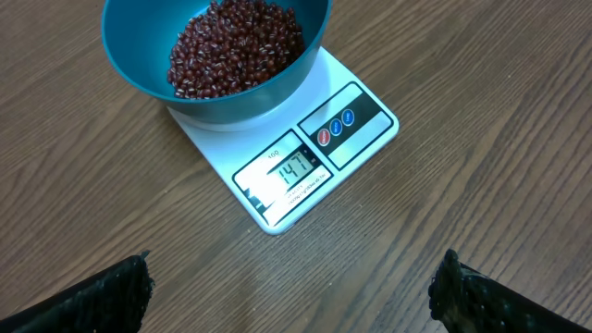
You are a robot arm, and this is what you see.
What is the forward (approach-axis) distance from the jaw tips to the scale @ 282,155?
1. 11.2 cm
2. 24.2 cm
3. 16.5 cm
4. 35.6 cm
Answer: 3
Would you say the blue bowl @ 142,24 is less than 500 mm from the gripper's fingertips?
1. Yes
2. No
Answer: 1
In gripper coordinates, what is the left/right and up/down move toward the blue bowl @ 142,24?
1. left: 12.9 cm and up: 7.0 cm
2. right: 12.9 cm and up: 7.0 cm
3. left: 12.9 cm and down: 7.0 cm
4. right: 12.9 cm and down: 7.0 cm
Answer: 1
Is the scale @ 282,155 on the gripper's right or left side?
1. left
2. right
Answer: 1
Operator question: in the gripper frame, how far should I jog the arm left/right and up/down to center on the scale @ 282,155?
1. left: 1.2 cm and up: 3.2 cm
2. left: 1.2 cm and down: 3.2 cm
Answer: 2
